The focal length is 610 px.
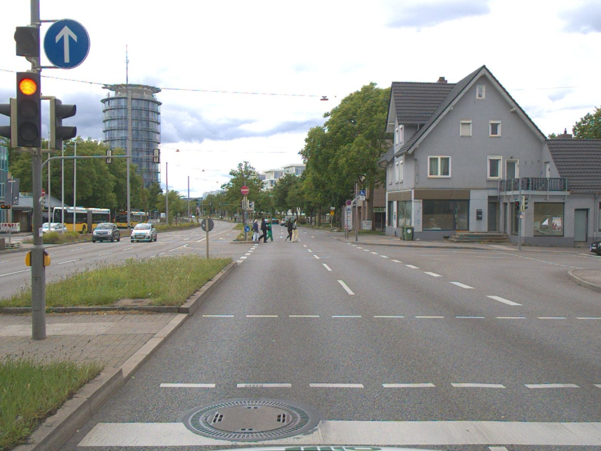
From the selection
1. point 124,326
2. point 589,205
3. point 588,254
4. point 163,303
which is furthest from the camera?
point 589,205

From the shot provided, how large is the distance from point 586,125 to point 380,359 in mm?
52068

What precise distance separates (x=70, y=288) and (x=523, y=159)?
129 ft

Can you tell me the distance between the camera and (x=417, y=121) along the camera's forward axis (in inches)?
1832

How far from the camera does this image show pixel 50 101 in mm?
7573

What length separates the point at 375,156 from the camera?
203ft

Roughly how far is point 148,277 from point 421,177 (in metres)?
33.4

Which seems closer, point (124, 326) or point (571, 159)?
point (124, 326)

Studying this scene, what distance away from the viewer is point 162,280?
10997mm

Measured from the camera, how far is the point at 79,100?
764 cm

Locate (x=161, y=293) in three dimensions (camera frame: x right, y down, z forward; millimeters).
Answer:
(-2458, 1142, 10714)

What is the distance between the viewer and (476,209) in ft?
144

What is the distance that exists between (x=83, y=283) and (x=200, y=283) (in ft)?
7.37

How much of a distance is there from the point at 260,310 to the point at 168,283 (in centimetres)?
181

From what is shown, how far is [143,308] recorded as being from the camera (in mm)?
9739

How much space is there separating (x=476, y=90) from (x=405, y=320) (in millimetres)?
37460

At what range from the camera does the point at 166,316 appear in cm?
949

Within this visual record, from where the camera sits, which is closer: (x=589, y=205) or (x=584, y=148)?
(x=589, y=205)

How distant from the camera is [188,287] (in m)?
11.6

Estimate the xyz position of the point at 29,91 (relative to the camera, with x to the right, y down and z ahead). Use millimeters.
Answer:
(-3273, -1539, 7312)

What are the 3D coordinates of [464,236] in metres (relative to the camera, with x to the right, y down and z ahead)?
(11.49, 0.72, 42.46)

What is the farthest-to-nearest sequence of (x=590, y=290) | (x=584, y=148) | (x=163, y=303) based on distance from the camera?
(x=584, y=148), (x=590, y=290), (x=163, y=303)

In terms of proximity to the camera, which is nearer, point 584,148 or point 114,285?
point 114,285
